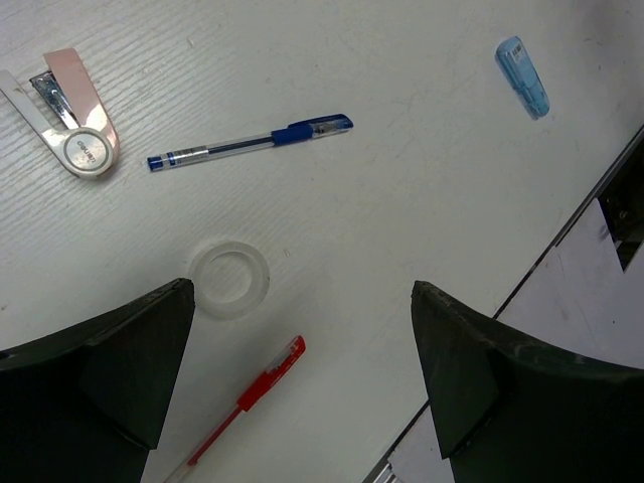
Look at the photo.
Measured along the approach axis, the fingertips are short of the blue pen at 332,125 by 17.4 cm.
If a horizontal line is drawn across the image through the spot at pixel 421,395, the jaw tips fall above it.
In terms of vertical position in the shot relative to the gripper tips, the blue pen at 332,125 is further up.
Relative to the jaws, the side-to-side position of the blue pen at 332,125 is 1.8 cm right.
